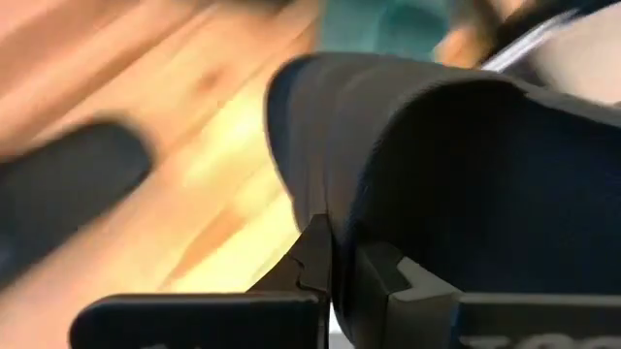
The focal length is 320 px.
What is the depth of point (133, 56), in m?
0.361
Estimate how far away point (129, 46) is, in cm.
36.0
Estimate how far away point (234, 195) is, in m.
0.394
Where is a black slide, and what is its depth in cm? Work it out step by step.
Pixel: (70, 178)
Opposite edges: (26, 153), (79, 226)
Span in pixels = √((79 - 26)² + (226 - 153)²) = 90 px
Physical span ≈ 9.1 cm
Distance from the camera = focal length × physical span / span in pixels = 320 × 9.1 / 90 = 32.4 cm
